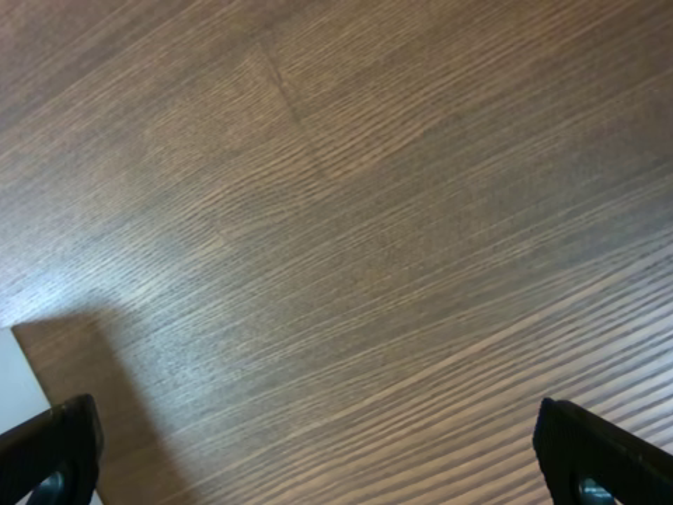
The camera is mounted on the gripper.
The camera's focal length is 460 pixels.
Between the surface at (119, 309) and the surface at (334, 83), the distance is 199 millimetres.
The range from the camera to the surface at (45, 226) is 304 millimetres.
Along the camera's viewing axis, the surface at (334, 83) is 271 millimetres out.
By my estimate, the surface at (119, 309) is 297 millimetres from the camera.
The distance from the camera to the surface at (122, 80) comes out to 292 millimetres.
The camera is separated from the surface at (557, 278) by 254 millimetres.
